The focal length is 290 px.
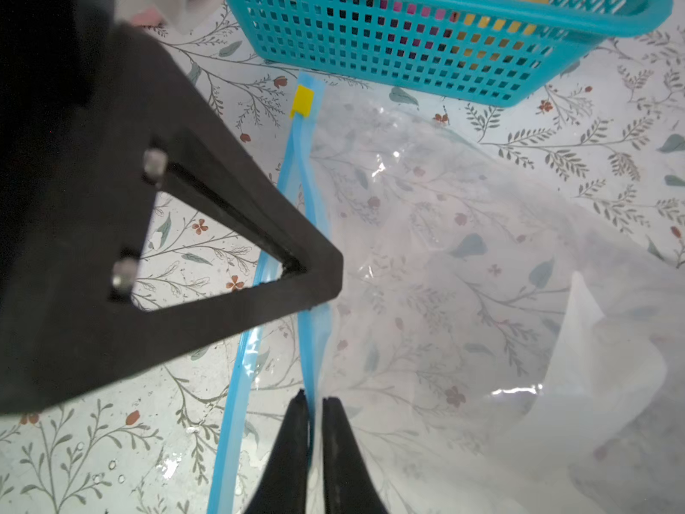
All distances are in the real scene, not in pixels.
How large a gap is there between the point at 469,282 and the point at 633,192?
0.177 meters

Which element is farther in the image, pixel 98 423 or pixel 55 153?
pixel 98 423

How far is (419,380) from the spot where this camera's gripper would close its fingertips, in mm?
156

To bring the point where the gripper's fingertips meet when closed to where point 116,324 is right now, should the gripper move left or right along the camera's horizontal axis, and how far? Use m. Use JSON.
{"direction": "left", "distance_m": 0.027}

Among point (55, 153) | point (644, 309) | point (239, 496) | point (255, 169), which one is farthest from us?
point (644, 309)

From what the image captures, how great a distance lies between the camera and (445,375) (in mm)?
232

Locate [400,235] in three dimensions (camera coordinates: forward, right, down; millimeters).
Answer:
(261, 50, -18)

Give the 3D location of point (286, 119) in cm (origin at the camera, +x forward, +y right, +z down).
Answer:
(28.9, -5.9, -13.3)

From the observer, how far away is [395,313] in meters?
0.242

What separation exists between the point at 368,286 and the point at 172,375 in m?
0.172

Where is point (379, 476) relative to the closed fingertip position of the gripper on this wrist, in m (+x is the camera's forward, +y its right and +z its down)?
(0.116, 0.035, 0.097)

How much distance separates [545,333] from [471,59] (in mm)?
218

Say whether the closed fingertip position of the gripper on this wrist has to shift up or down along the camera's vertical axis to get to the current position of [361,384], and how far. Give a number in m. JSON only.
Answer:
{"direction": "down", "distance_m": 0.043}

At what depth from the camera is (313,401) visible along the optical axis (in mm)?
101

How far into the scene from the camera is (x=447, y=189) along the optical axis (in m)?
0.276

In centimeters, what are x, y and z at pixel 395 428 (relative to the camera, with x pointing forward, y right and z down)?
(21.9, 3.8, 11.8)

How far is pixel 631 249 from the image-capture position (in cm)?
26.9

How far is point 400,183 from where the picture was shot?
0.903 ft

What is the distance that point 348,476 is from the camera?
0.064 m

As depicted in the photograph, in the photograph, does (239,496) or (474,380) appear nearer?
(239,496)

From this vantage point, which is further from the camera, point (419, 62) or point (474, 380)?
point (419, 62)

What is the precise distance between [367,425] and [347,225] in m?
0.150

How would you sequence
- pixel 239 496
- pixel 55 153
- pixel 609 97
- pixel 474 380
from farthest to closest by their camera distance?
pixel 609 97 > pixel 474 380 > pixel 239 496 > pixel 55 153

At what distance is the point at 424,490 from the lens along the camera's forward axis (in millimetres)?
210

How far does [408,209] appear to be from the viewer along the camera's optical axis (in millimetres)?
269

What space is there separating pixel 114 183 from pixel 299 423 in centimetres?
6.9

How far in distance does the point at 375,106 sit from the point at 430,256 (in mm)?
158
